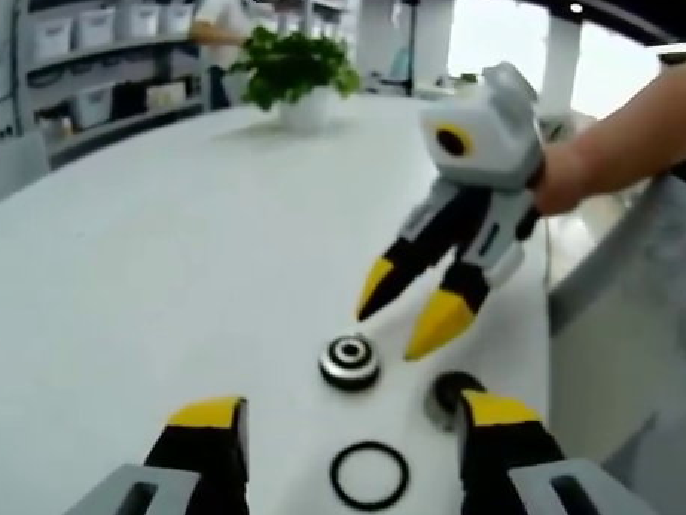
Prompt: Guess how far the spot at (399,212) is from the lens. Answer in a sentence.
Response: The spot at (399,212) appears at a camera distance of 0.433 meters.

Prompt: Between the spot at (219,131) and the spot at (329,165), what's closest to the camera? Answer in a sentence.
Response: Of the spot at (219,131) and the spot at (329,165), nearest the camera position is the spot at (329,165).

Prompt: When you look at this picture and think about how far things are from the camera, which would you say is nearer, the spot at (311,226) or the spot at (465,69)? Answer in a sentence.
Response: Comparing how far the spot at (311,226) and the spot at (465,69) are from the camera, the nearer is the spot at (311,226).

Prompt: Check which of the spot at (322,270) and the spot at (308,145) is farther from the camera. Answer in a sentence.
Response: Comparing how far the spot at (322,270) and the spot at (308,145) are from the camera, the farther is the spot at (308,145).

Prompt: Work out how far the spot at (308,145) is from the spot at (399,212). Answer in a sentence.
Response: The spot at (308,145) and the spot at (399,212) sit about 0.367 meters from each other.

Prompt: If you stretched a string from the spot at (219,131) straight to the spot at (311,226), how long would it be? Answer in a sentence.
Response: The distance separating the spot at (219,131) and the spot at (311,226) is roughly 0.647 meters.

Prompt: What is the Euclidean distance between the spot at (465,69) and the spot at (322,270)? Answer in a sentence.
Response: A string stretched from the spot at (465,69) to the spot at (322,270) would measure 5.491 meters.

